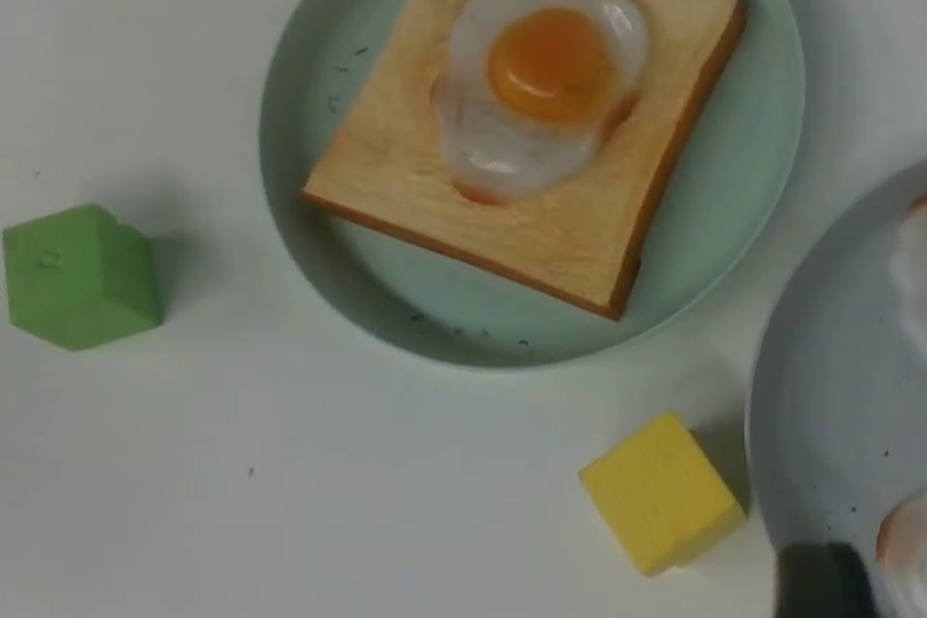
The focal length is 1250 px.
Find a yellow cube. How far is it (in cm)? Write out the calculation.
Location: (654, 488)
Endpoints: (624, 442), (699, 552)
Span in pixels = √((699 - 624)² + (552 - 442)²) = 133 px
Real span ≈ 3.9 cm
Distance = focal length × real span / span in pixels = 1250 × 3.9 / 133 = 36.7 cm
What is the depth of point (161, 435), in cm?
43.5
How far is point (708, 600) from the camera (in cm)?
38.8
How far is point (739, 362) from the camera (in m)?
0.406
